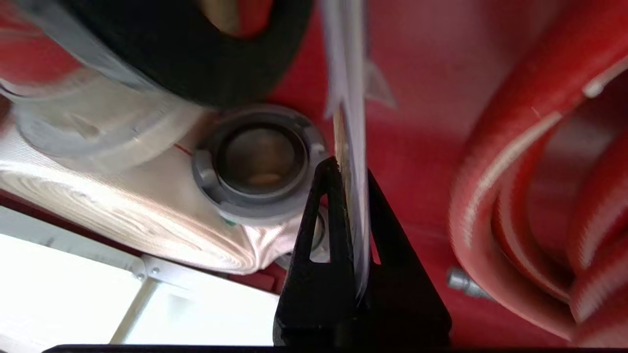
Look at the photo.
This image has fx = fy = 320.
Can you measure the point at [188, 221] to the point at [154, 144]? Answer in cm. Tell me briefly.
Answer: That's roughly 11.5 cm.
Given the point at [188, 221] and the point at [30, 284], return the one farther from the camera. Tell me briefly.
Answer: The point at [30, 284] is deeper.
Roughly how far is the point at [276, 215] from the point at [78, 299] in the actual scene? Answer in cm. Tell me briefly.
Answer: roughly 41.9 cm
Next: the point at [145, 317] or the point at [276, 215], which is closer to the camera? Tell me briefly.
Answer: That's the point at [276, 215].
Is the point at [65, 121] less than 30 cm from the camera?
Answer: Yes
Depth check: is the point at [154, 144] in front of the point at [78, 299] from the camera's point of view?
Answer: Yes
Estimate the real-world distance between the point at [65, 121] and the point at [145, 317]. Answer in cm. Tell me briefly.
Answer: It's about 36.0 cm.
